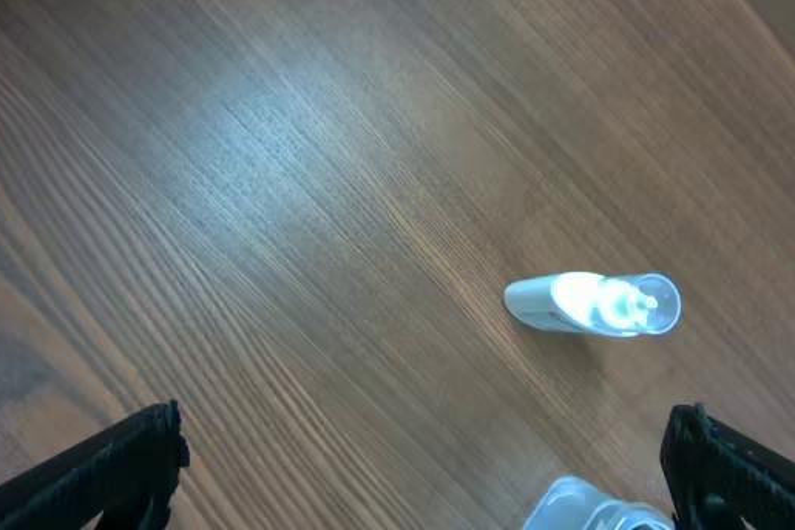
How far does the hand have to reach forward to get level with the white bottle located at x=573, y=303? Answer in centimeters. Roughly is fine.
17 centimeters

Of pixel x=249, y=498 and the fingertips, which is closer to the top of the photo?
the fingertips

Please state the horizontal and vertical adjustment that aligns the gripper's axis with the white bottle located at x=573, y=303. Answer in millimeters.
83 millimeters right / 78 millimeters down

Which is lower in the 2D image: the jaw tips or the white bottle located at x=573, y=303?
the jaw tips

